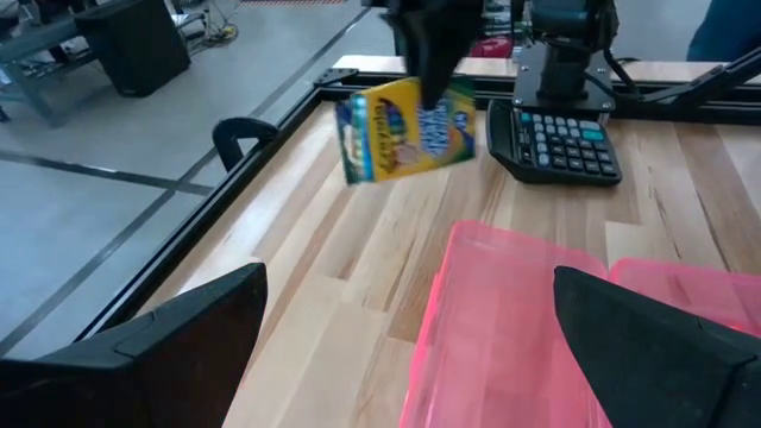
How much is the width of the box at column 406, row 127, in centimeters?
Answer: 6.3
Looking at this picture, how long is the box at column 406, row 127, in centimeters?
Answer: 10.1
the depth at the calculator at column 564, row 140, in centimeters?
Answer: 43.6
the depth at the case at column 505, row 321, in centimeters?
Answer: 30.4
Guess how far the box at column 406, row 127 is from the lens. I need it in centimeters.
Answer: 26.5
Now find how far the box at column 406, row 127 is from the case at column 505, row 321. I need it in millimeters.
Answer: 170
